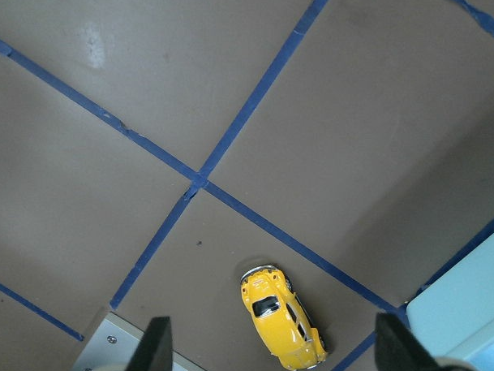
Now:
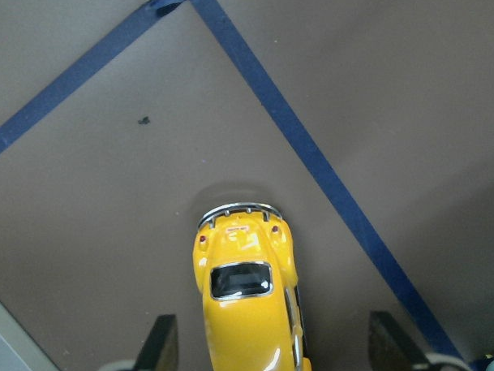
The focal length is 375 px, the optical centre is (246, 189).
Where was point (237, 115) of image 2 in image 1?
[241, 228]
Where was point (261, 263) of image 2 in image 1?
[273, 295]
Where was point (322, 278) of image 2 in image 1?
[308, 288]
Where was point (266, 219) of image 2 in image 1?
[270, 272]
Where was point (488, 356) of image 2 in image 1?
[406, 302]
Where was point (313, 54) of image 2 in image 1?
[265, 193]
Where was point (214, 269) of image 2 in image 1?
[253, 303]
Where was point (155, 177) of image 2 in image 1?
[213, 265]
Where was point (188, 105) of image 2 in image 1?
[217, 230]
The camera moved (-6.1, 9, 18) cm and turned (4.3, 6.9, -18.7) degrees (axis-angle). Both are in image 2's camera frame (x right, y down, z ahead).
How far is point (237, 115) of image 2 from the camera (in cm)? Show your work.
Same point in image 1: (241, 228)
Lens distortion: small
With the camera's turn undone = (241, 228) rotated by (-4.3, -6.9, 18.7) degrees = (179, 246)
Disparity in y = 246 - 115 = 131 px
Pixels from centre = 246 - 189 = 57 px
Depth = (focal length * move down - pixels from centre * move ahead) / disparity = (375 * 9 - 57 * 18) / 131 = (3375 - 1026) / 131 = 2349 / 131 = 17.9 cm
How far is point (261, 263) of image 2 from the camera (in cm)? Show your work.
Same point in image 1: (273, 295)
Lens distortion: small
With the camera's turn undone = (273, 295) rotated by (-4.3, -6.9, 18.7) degrees = (188, 322)
Disparity in x = 188 - 261 = -73 px
Pixels from centre = 188 - 246 = -58 px
Depth = (focal length * move right - pixels from centre * move ahead) / disparity = (375 * (-6.1) - (-58) * 18) / (-73) = (-2287.5 - (-1044)) / (-73) = -1243.5 / (-73) = 17.0 cm
